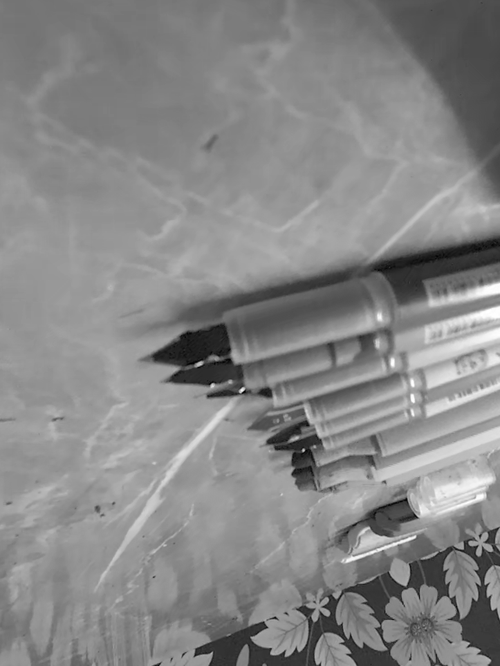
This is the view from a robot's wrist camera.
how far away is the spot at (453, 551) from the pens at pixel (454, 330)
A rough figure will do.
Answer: 0.84 m
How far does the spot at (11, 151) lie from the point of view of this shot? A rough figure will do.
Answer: 0.06 m
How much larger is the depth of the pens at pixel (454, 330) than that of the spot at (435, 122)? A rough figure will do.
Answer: 0.04 m
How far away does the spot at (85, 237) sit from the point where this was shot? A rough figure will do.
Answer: 0.07 m
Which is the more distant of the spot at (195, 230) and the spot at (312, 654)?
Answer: The spot at (312, 654)
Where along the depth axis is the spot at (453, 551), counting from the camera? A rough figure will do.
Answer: 0.83 m
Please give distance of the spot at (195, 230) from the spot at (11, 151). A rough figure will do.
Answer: 0.03 m
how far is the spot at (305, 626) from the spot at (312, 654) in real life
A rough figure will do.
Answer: 0.03 m
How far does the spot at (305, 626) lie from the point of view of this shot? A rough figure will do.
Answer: 0.83 m
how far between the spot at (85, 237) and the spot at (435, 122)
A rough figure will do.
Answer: 0.05 m
